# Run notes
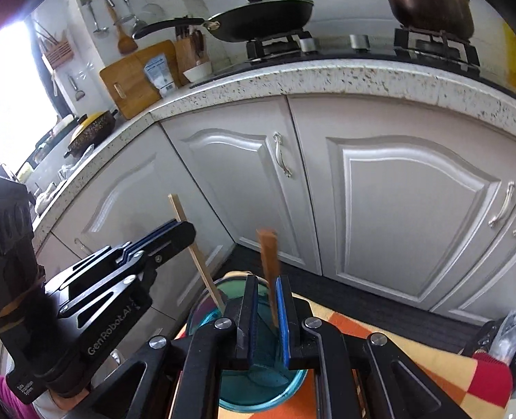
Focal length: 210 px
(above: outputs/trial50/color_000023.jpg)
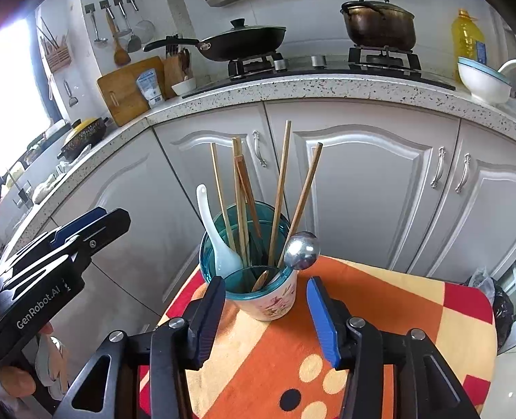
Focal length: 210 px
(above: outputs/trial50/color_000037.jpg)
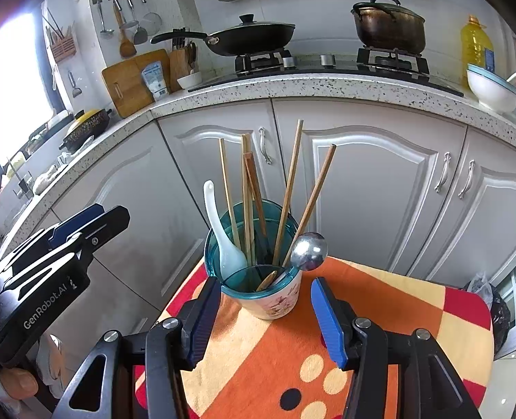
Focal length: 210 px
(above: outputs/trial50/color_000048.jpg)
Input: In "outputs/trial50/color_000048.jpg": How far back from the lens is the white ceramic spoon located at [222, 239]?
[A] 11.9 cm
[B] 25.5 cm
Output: B
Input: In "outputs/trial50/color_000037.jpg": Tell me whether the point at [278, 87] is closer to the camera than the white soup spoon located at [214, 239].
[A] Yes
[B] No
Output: B
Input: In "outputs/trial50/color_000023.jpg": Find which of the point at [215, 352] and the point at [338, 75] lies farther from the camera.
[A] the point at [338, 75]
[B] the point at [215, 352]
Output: A
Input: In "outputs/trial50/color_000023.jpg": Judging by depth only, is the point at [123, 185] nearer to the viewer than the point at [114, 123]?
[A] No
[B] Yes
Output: B
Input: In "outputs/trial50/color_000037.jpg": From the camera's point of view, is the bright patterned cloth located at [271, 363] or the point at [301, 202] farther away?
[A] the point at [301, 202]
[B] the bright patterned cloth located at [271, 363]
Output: B
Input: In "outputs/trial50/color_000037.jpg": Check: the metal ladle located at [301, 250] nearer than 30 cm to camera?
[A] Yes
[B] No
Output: A
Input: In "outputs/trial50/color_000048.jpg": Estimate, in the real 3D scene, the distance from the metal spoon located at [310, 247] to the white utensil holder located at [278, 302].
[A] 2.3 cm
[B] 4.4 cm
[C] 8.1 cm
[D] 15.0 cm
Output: C
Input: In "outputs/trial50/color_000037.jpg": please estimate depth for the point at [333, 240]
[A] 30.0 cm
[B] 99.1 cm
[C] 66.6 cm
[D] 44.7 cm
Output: C
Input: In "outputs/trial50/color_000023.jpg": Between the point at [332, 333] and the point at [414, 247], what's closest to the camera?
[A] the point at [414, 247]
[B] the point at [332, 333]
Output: B
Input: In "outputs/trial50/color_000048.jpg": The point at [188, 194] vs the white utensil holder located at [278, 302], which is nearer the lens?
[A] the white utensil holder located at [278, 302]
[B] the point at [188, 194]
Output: A
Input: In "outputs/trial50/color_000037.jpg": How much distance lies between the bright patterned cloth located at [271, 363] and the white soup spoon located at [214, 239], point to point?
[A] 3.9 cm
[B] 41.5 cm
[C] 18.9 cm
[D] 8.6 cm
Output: C
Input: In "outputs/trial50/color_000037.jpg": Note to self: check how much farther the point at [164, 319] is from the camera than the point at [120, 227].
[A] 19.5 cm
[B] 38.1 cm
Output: A
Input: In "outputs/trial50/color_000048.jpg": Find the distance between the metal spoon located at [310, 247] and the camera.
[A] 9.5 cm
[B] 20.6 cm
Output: B
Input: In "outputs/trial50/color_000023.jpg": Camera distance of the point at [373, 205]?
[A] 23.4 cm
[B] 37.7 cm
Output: B
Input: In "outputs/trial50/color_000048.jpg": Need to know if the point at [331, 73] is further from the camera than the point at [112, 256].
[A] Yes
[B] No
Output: B
